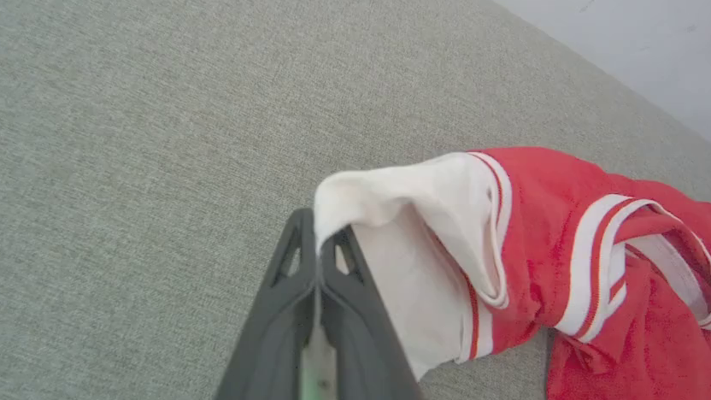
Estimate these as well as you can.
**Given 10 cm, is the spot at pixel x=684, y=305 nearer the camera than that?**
No.

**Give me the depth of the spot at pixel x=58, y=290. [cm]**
Estimated at 15.0 cm.

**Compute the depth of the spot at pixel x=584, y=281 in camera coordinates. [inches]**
I'd estimate 7.4 in.

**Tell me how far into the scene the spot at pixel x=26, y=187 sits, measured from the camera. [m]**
Approximately 0.156 m.

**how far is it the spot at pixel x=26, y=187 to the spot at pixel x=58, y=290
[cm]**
approx 4.3 cm

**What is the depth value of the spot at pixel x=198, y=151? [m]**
I'd estimate 0.186 m.

